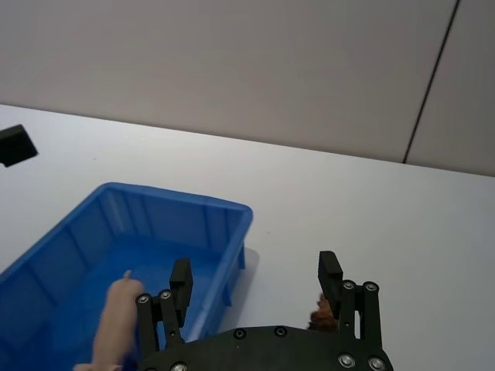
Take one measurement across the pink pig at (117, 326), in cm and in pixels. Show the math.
Actual size ~ 2.9 cm
Edge pixels: (100, 319), (134, 334)
Apparent size = sqrt((134 - 100)**2 + (334 - 319)**2) = 37 px
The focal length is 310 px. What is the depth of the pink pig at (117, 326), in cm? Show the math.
Distance = focal length * actual size / apparent size = 310 * 2.9 / 37 = 24.3 cm
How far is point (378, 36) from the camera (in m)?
0.404
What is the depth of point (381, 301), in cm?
29.9
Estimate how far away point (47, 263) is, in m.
0.278
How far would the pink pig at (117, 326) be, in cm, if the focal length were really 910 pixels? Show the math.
Distance = focal length * actual size / apparent size = 910 * 2.9 / 37 = 71.3 cm
